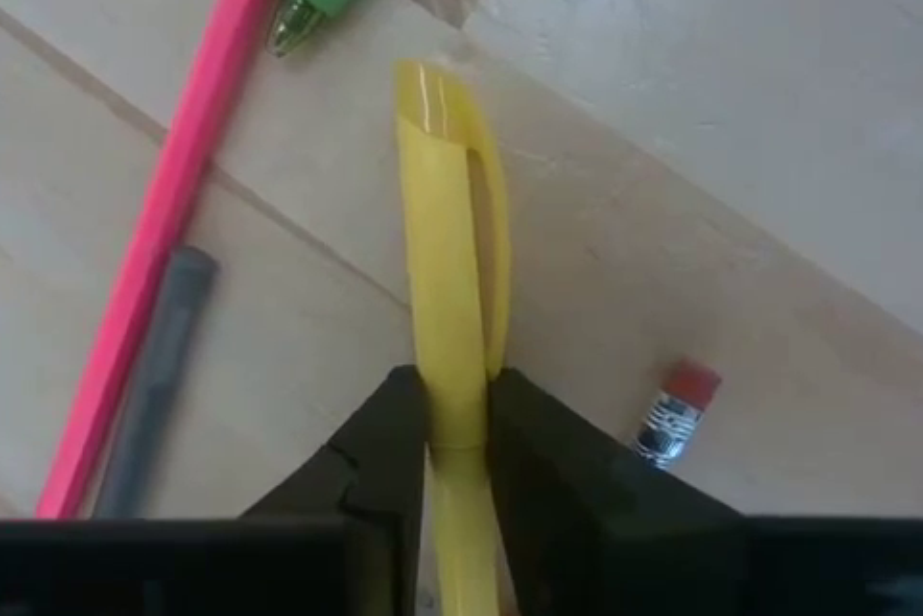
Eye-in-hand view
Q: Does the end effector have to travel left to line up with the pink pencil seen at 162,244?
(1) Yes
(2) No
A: 1
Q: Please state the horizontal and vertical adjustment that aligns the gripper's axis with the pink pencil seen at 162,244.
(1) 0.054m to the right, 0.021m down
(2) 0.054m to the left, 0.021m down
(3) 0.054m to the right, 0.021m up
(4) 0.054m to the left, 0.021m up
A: 4
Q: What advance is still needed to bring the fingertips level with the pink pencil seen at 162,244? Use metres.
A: 0.017m
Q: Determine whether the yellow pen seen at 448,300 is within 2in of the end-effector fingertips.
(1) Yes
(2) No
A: 1
